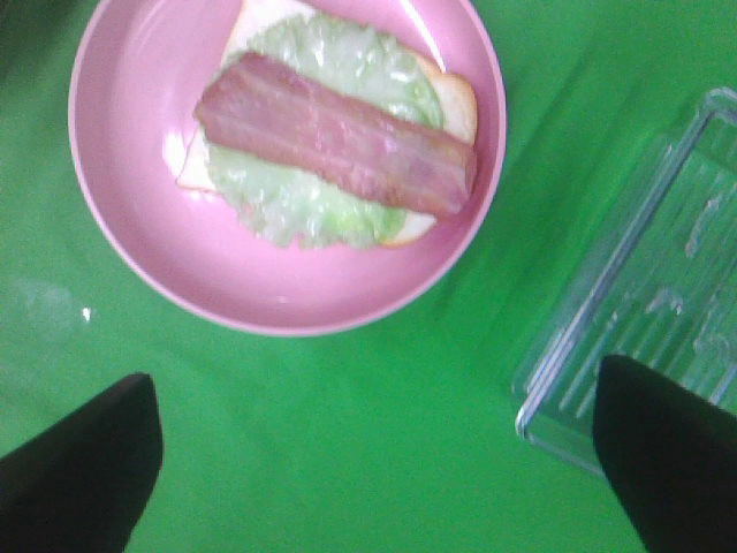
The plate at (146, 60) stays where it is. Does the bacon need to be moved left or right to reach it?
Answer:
Left
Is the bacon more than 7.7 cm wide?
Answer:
No
